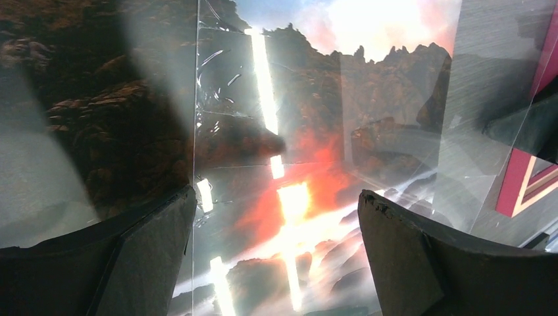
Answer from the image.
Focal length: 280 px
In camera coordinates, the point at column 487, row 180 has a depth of 0.333 m.
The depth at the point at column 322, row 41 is 0.158 m.
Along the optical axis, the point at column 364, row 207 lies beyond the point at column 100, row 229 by 0.048 m.
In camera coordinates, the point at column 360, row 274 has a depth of 0.259 m.
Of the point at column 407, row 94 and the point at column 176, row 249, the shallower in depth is the point at column 176, row 249.
